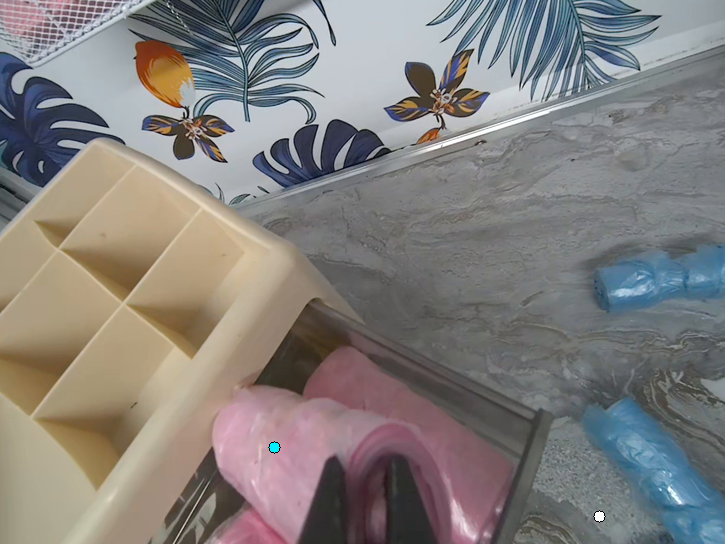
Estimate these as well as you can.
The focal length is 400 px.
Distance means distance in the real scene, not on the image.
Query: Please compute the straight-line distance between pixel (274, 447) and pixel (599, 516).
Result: approximately 28.0cm
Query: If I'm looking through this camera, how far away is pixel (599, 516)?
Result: approximately 28.6cm
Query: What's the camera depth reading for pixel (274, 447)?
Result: approximately 12.2cm
